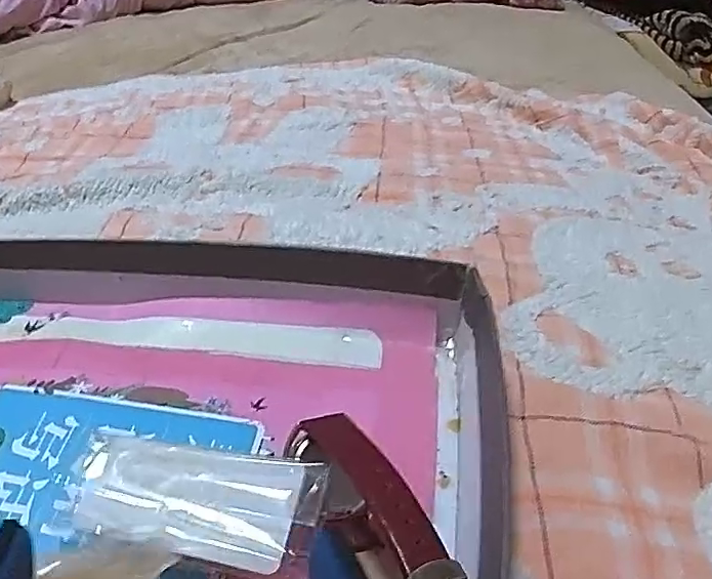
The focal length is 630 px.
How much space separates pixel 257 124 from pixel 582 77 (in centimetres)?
45.7

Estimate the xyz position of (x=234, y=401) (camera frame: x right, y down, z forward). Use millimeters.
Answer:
(-48, 45, 246)

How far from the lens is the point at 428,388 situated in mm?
260

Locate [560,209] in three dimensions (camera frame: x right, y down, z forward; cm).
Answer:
(14.2, -5.6, 41.2)

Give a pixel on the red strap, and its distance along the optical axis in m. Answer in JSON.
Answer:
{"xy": [392, 519], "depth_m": 0.157}

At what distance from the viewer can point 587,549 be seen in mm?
191

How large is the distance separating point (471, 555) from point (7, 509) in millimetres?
161

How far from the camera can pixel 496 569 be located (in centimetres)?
15.5

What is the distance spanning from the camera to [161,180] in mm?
427

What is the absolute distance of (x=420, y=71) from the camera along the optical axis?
651mm

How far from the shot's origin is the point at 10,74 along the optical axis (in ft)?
2.932

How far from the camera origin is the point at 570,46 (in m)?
0.917

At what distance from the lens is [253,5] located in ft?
4.081

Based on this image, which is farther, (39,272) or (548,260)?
(548,260)

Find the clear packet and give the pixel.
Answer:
[198, 503]

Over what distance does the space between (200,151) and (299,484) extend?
1.178ft

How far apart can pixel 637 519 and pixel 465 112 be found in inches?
17.85

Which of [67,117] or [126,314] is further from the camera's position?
[67,117]

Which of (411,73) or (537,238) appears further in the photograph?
(411,73)
